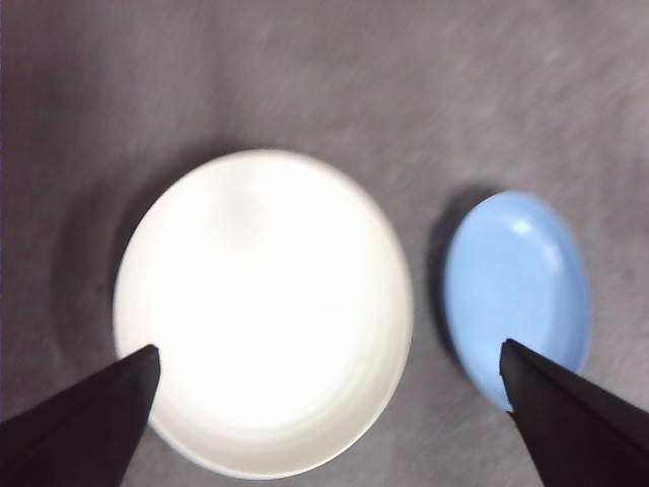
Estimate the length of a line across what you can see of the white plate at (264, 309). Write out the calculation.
True size: about 20.1 cm
Edge pixels: (195, 169), (335, 457)
Apparent size = sqrt((335 - 195)^2 + (457 - 169)^2) = 320 px
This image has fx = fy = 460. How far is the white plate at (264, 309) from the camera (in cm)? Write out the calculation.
Distance = focal length * true size / apparent size = 460 * 20.1 / 320 = 28.9 cm
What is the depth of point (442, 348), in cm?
39.3
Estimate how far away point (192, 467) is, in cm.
27.8
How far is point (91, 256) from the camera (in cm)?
26.2
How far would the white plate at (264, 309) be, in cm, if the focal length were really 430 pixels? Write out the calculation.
Distance = focal length * true size / apparent size = 430 * 20.1 / 320 = 27.0 cm
